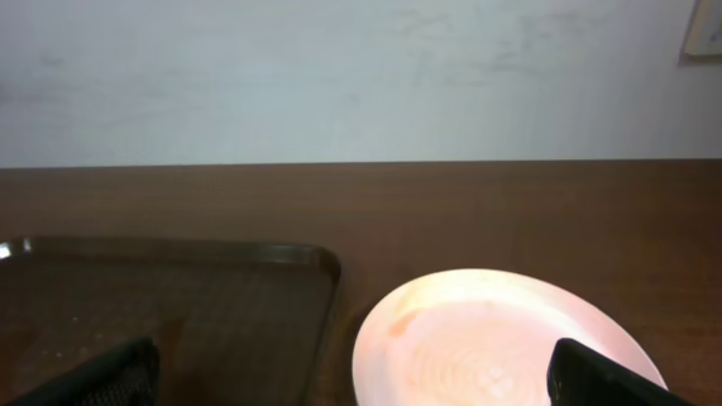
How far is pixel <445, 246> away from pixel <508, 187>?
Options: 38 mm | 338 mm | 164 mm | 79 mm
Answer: 164 mm
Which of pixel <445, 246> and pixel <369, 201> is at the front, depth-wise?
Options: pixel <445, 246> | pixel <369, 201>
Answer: pixel <445, 246>
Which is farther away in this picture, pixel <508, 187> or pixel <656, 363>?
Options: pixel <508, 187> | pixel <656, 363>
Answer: pixel <508, 187>
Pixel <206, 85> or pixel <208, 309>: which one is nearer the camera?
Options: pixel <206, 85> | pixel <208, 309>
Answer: pixel <208, 309>
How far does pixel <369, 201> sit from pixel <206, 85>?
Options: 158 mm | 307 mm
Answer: 307 mm
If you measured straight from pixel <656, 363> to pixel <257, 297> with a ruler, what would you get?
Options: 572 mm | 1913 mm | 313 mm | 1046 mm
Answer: 313 mm
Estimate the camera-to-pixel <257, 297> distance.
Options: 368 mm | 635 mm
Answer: 368 mm
